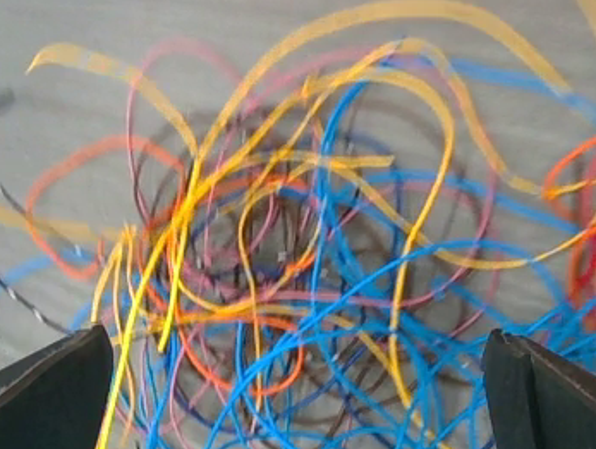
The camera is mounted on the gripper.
camera range to the spot at pixel [198, 307]: 30.5 cm
depth to the spot at pixel [423, 279]: 26.3 cm
the spot at pixel [160, 159] distance to camera: 33.5 cm
the spot at pixel [98, 227] camera depth: 34.7 cm
the spot at pixel [457, 274] camera range: 25.5 cm
lens-to-spot at pixel [28, 67] distance: 39.0 cm
measured depth of the spot at pixel [76, 128]: 36.5 cm
the spot at pixel [160, 159] distance from the spot at pixel [76, 128]: 6.2 cm
